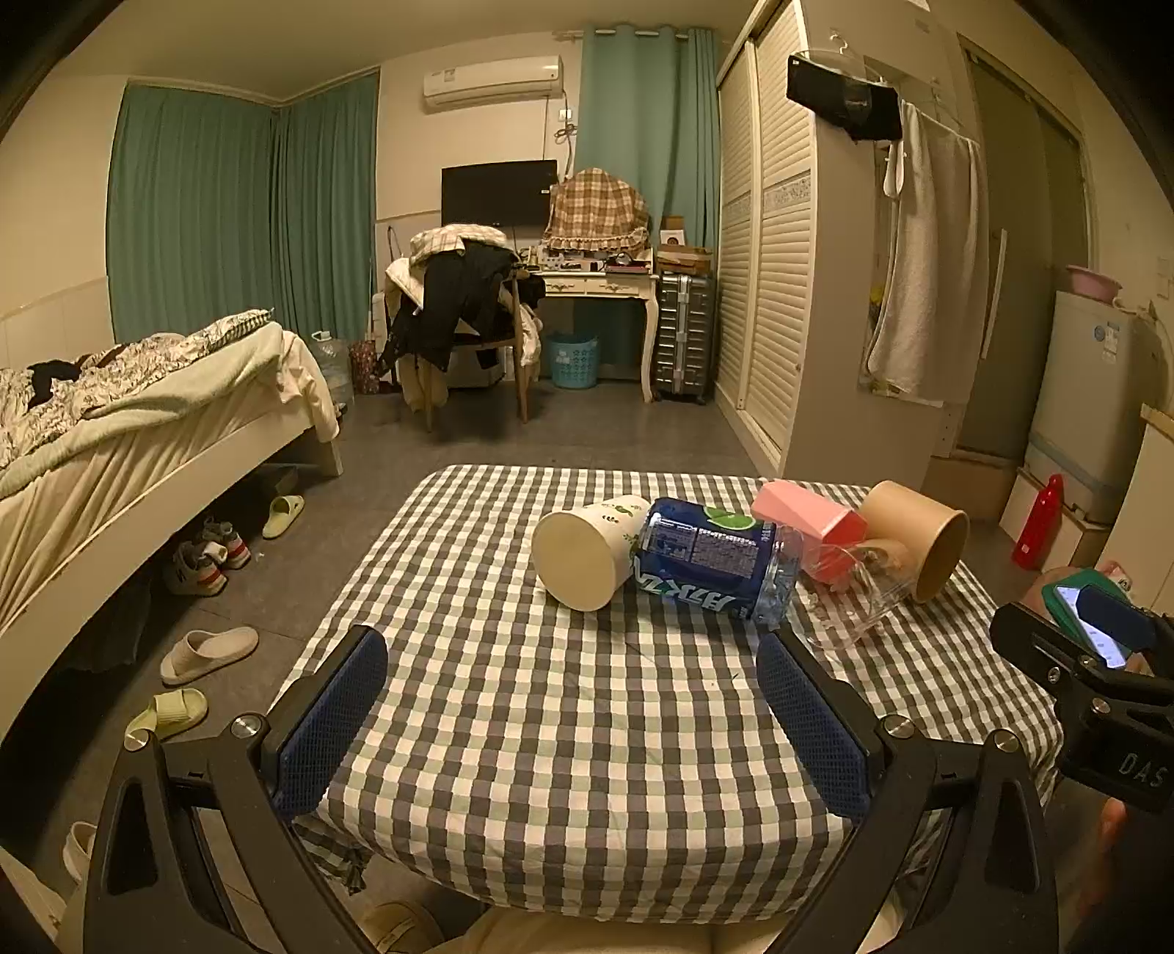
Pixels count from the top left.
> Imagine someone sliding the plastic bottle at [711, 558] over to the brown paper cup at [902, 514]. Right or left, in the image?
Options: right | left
right
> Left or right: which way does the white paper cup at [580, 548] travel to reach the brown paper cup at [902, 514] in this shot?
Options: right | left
right
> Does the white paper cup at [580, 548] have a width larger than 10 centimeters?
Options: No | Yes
No
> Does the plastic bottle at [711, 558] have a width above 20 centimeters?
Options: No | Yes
No
